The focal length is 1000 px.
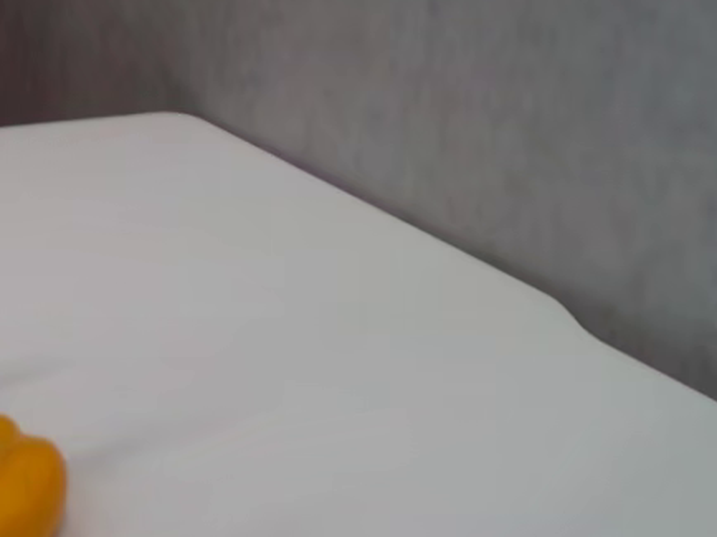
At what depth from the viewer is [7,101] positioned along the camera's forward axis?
111.2 cm

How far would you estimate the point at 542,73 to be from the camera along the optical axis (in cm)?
63.6

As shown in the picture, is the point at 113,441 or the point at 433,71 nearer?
the point at 113,441

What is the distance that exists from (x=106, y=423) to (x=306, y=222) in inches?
11.26

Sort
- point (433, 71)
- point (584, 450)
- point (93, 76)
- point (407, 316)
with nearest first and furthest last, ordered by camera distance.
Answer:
point (584, 450) → point (407, 316) → point (433, 71) → point (93, 76)

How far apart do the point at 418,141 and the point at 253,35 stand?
187mm

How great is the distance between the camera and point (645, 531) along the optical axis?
45.0cm

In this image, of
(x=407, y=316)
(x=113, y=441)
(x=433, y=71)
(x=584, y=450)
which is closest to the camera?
(x=113, y=441)

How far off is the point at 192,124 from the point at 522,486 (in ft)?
1.687

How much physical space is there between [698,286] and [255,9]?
0.420m

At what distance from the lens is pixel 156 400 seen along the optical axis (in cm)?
48.3

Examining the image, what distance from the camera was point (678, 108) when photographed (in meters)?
0.576

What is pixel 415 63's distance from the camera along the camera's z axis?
0.707 m

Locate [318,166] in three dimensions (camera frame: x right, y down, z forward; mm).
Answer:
(-32, -82, 802)

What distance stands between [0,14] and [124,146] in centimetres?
37.5

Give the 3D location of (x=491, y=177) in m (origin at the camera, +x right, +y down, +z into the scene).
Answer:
(0.091, -0.062, 0.683)

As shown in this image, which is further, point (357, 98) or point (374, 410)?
point (357, 98)

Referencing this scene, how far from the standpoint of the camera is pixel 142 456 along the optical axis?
442 millimetres

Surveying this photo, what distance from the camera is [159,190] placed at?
72.6 cm

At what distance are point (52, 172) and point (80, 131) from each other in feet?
0.322

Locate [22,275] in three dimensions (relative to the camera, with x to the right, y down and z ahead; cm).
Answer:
(-18.9, 0.4, 57.7)

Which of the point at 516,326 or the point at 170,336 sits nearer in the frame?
the point at 170,336

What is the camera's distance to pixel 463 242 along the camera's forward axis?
2.338ft
